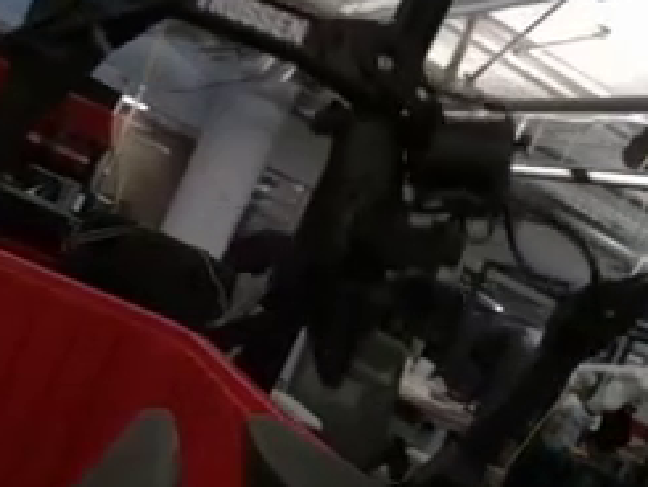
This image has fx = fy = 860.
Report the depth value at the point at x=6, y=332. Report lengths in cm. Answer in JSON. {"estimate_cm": 52.6}
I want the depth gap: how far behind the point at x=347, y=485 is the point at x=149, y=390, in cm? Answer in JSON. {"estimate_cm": 47.4}
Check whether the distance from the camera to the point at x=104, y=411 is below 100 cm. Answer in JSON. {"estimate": true}
